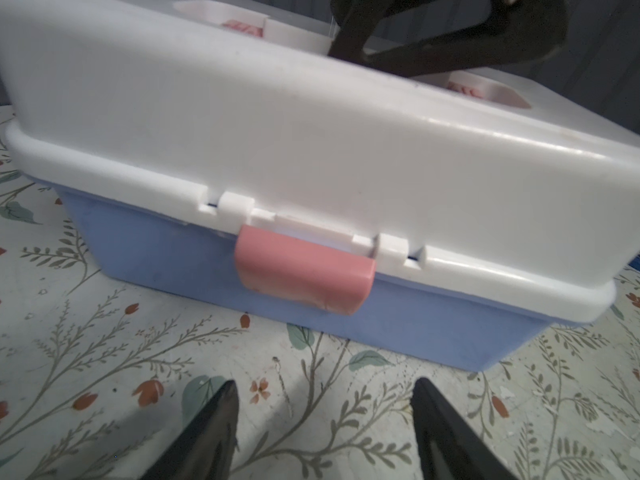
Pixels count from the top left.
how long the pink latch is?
Around 0.051m
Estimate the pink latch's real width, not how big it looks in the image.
Around 0.024m
